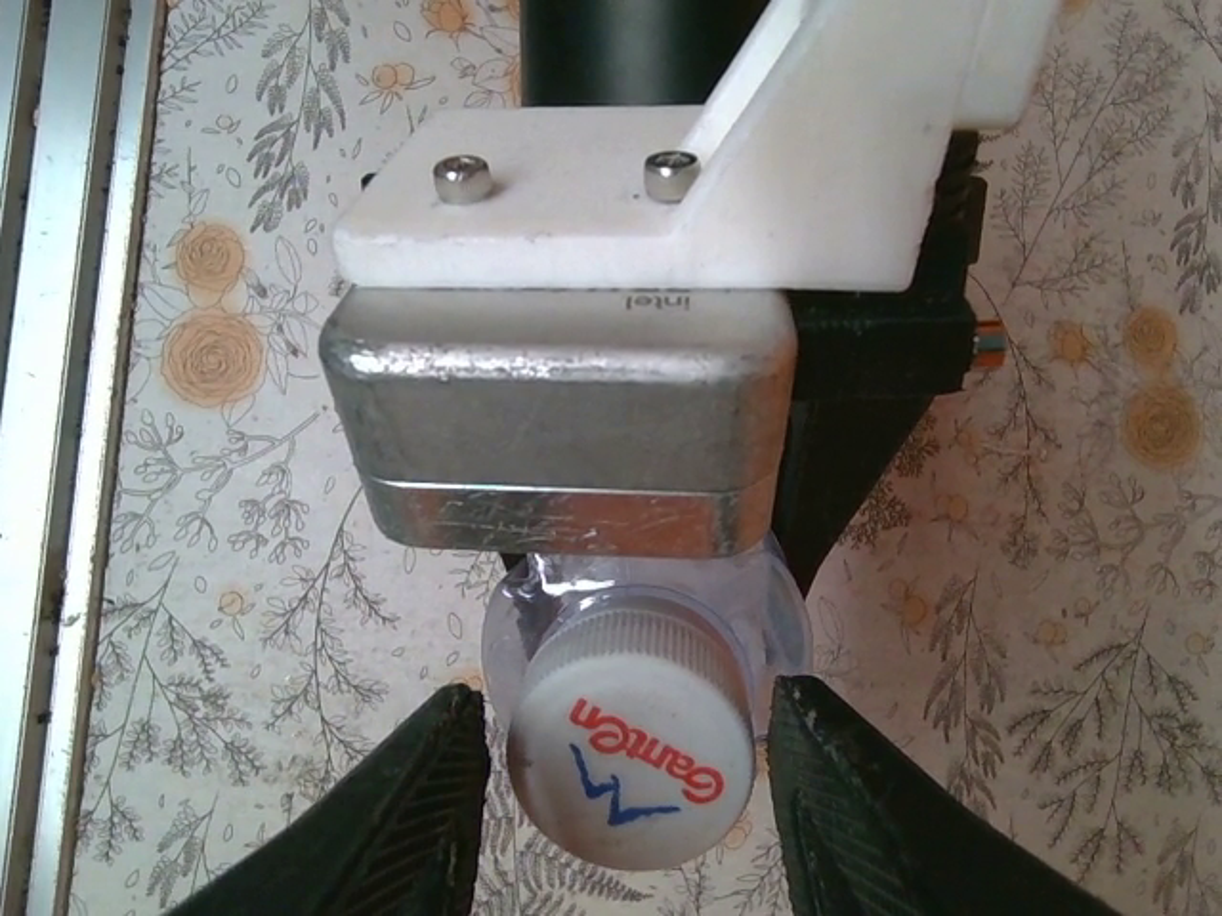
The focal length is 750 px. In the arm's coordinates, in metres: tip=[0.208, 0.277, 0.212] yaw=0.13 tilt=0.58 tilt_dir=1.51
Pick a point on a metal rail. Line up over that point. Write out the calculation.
Metal rail: pixel (58, 382)
Where the gripper would land: (629, 713)
Gap right in the picture ≈ -0.193 m
Gap up in the picture ≈ 0.086 m
Picture right, in the arm's axes = (cos(yaw), sin(yaw)) = (cos(0.13), sin(0.13)) = (0.992, 0.130)
Picture up, in the arm's axes = (-sin(yaw), cos(yaw)) = (-0.130, 0.992)
Move = gap right × picture right + gap up × picture up = -0.193 × (0.992, 0.130) + 0.086 × (-0.130, 0.992) = (-0.203, 0.060) m
Target = tip + move = (0.208, 0.277) + (-0.203, 0.060) = (0.005, 0.337) m
Distance to move = √((-0.203)² + 0.060²) = 0.212 m
Lined up before the move (within 0.02 m)? 0.212 ≥ 0.02, so no
